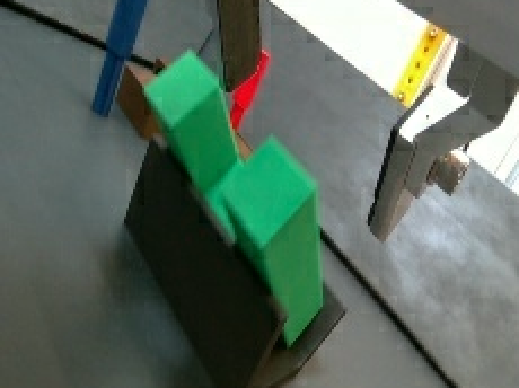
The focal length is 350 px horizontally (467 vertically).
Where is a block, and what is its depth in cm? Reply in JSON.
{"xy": [271, 204], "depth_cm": 14.3}
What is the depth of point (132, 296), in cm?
18.6
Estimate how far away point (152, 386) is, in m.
0.16
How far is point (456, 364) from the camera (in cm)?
32.9
